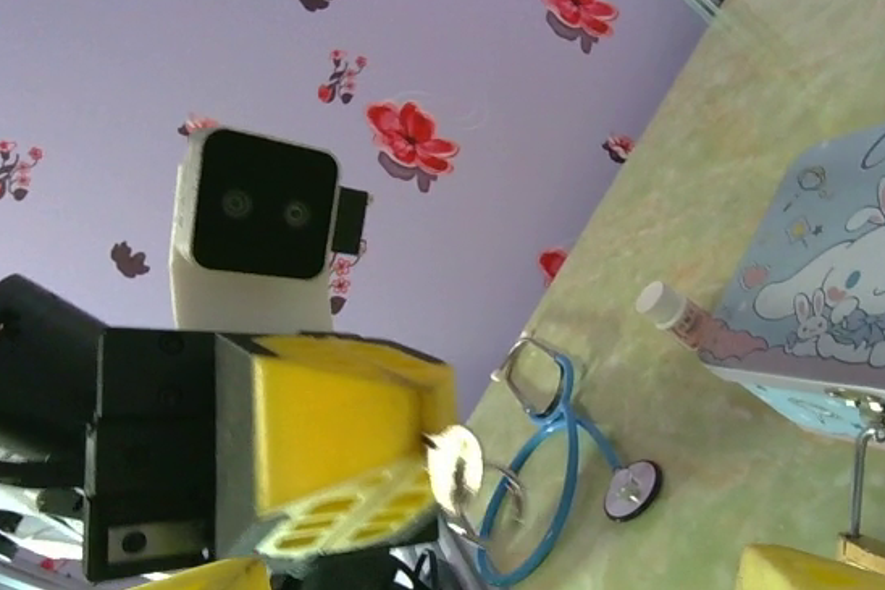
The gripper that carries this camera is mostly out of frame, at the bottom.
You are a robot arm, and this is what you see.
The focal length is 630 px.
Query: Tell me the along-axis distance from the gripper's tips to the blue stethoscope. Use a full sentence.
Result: Depth-wise, along the approach, the blue stethoscope lies in front of the fingers by 25.4 cm.
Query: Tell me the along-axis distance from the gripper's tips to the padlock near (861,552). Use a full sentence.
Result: Depth-wise, along the approach, the padlock near (861,552) lies in front of the fingers by 11.6 cm.
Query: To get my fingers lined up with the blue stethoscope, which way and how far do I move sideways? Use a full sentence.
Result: For the fingers to line up with the blue stethoscope, the hand should shift 9.0 cm to the right.
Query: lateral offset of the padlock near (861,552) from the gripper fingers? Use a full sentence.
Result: Measured sideways from the fingers, the position of the padlock near (861,552) is 14.2 cm to the right.
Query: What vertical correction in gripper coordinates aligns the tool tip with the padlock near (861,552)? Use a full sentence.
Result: In gripper coordinates, the vertical correction needed to align with the padlock near (861,552) is 10.6 cm down.
